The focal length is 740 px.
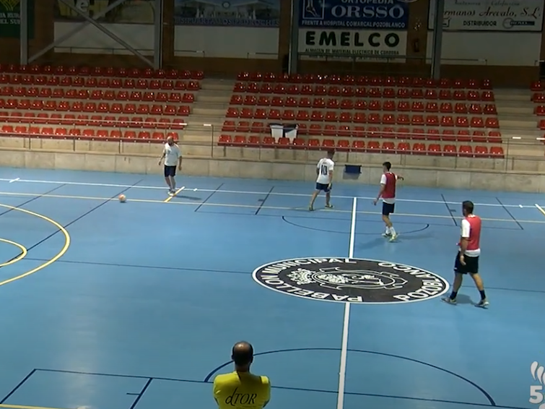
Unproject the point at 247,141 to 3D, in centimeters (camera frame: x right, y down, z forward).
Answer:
(-96, -239, 2814)

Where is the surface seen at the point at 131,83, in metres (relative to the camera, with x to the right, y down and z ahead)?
(-6.19, -5.29, 32.29)

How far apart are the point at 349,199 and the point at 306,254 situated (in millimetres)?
8049

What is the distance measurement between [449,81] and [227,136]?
402 inches

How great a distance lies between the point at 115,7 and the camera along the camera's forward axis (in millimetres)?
35054

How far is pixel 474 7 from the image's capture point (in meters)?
33.4

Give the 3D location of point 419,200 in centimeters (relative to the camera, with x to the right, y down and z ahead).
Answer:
(448, -12, 2298)

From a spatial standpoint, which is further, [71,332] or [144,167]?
[144,167]

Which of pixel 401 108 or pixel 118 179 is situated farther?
pixel 401 108

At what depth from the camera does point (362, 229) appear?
17.9 m

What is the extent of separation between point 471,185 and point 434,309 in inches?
599

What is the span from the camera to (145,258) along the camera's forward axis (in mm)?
14290

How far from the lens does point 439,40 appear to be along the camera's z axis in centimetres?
3215

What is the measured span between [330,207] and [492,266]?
6720 mm

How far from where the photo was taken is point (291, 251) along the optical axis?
1527 cm

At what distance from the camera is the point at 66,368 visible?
867 centimetres

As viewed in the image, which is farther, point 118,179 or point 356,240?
point 118,179

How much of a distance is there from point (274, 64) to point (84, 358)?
2717cm

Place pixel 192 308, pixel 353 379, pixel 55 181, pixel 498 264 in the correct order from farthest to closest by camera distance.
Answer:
pixel 55 181
pixel 498 264
pixel 192 308
pixel 353 379

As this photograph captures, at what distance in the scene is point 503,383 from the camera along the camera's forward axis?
28.9 ft

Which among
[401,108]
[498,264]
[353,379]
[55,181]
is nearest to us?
[353,379]

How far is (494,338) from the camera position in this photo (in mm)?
10448

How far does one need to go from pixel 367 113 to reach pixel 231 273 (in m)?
17.8
